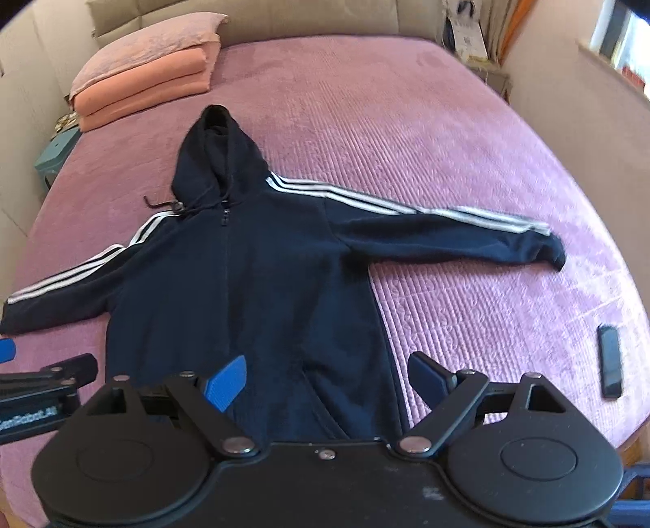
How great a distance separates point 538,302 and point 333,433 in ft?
1.474

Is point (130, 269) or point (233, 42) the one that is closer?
point (130, 269)

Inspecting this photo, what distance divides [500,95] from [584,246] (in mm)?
1492

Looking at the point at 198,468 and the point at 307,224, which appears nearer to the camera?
the point at 198,468

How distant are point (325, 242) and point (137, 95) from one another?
1021 mm

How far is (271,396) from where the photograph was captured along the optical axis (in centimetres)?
40.8

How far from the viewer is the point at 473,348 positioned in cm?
45.2

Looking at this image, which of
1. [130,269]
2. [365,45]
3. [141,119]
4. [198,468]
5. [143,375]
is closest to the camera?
[198,468]

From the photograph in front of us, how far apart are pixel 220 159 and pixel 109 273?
0.353 metres

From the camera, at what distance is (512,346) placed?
17.70 inches

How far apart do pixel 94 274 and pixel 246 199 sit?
368 millimetres

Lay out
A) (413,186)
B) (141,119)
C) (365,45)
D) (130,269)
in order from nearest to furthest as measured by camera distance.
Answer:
(130,269), (413,186), (141,119), (365,45)

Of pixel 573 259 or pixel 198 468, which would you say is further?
pixel 573 259

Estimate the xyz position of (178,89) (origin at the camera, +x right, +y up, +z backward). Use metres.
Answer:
(-0.555, 0.726, -0.856)

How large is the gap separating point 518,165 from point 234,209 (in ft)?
2.494

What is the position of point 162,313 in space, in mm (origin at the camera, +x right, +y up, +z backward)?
(-284, -51, -467)

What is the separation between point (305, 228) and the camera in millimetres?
544

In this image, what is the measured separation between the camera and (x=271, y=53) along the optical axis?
1057mm

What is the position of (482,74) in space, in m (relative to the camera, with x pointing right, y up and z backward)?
(0.936, 1.255, -1.316)

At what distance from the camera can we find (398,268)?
52.3 cm

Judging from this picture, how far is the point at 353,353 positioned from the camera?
0.441 metres

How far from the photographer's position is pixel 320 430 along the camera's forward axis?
0.388 meters

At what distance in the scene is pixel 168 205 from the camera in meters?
0.608
